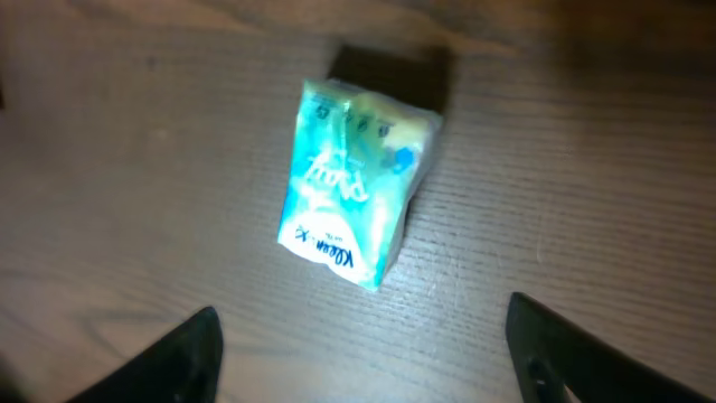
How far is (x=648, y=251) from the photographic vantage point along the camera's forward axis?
142 mm

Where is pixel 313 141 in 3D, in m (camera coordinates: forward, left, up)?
(0.133, 0.015, 0.021)

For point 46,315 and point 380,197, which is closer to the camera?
point 380,197

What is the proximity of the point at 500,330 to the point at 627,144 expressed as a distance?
99 millimetres

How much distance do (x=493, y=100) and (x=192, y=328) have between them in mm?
125

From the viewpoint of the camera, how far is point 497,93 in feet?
0.45

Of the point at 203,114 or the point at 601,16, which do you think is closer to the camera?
the point at 601,16

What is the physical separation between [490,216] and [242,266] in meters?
0.14

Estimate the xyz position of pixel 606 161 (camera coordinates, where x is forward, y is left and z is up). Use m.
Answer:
(0.135, -0.095, 0.014)

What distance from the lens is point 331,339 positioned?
0.683 feet

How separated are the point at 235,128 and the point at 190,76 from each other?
0.103 ft

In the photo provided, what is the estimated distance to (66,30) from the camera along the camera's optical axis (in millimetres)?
181

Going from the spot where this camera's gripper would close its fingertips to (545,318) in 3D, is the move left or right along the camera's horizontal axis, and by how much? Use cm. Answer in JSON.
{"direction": "right", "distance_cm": 4.2}

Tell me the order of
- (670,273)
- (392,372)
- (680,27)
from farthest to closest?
(392,372) > (670,273) > (680,27)

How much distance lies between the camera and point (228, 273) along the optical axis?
0.692ft

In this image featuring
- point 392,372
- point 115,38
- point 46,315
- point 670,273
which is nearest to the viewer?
point 670,273

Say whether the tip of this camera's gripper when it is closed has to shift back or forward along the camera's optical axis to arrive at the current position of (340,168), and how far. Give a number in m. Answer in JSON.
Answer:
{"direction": "forward", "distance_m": 0.037}

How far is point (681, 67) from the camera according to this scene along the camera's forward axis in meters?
0.12

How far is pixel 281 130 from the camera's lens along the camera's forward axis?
0.549 feet

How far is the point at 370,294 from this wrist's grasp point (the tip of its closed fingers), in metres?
0.10

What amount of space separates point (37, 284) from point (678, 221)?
15.45 inches

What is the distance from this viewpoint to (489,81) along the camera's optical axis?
0.14 metres

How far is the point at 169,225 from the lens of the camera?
0.21 metres

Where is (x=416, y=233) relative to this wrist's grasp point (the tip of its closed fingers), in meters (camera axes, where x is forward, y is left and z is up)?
(0.073, -0.029, 0.019)

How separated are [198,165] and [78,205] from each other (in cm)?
10.3

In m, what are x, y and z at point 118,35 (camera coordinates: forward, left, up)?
(0.173, 0.114, 0.079)

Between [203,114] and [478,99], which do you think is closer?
[478,99]
